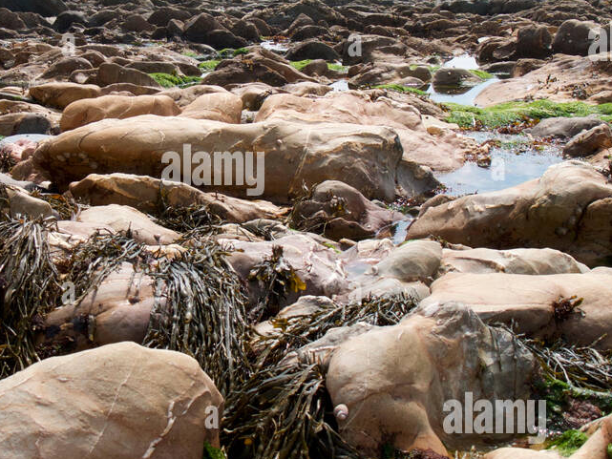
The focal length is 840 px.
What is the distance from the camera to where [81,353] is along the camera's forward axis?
3.68 metres

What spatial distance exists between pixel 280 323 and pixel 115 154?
4.26 metres

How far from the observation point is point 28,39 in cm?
2102

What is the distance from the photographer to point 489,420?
14.2 feet

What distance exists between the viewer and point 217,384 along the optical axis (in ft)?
14.3

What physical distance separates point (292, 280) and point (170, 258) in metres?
0.85

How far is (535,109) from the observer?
14.2m

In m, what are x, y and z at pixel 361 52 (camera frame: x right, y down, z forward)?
(1.34, -4.37, 20.97)

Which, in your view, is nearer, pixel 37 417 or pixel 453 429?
pixel 37 417

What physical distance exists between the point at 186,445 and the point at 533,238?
16.5 ft

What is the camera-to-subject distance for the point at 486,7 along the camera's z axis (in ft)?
106

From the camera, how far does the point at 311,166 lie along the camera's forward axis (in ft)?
29.2

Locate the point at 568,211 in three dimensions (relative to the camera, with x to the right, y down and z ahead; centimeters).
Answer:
(234, -17, 792)

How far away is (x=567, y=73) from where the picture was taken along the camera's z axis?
16.5 metres

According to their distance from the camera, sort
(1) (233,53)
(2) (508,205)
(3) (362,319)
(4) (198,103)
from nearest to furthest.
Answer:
(3) (362,319), (2) (508,205), (4) (198,103), (1) (233,53)

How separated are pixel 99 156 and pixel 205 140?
113 cm

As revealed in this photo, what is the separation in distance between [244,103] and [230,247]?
690cm

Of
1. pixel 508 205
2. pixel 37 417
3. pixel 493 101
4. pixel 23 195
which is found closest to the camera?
pixel 37 417

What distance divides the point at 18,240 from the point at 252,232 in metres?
2.42

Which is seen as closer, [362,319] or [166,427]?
[166,427]

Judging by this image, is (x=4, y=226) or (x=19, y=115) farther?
(x=19, y=115)

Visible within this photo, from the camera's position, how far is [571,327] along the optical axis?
5.15 m

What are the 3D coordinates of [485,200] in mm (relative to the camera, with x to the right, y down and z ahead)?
(1624, -265, 7948)
